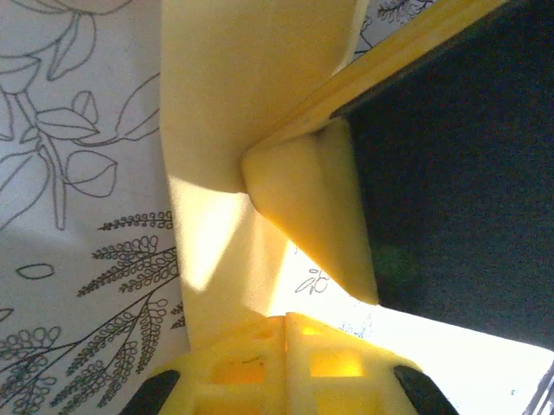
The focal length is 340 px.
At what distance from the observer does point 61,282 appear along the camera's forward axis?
6.4 cm

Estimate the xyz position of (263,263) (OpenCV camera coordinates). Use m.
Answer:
(-0.004, 0.015, 0.091)

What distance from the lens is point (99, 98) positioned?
0.06 metres

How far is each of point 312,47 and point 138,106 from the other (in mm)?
47

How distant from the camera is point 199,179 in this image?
7.7cm

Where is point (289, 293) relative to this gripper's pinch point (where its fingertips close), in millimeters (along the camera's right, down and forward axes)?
(1, -9, 5)

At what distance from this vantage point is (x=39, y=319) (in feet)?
0.21

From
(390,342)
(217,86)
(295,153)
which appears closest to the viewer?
(295,153)

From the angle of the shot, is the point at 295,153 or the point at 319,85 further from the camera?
the point at 319,85

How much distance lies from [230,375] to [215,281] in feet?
0.07

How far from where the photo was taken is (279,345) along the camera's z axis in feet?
0.24

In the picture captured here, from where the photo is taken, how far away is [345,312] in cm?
11.4

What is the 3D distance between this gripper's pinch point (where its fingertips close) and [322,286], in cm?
1.9

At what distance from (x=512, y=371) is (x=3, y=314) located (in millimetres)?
274

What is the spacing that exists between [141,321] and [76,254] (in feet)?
0.07

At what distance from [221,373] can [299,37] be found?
0.267 ft

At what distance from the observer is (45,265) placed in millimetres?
63

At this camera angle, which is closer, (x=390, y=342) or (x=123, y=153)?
(x=123, y=153)

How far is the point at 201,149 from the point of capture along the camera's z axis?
76mm

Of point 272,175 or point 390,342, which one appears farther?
point 390,342

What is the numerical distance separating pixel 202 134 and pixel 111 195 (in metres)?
0.02

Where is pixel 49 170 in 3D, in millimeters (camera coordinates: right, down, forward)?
(-42, -7, 61)

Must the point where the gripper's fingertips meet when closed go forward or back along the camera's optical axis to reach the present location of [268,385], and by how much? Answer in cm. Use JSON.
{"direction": "back", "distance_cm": 3.5}

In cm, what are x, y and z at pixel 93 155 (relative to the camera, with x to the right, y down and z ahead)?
(-3.6, -1.0, 6.5)

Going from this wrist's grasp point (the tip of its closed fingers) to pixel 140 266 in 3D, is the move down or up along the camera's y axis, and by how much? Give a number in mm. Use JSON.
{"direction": "up", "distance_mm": 22}

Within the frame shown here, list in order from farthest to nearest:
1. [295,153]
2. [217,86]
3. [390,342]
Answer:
[390,342] > [217,86] > [295,153]

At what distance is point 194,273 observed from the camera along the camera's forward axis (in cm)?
8.0
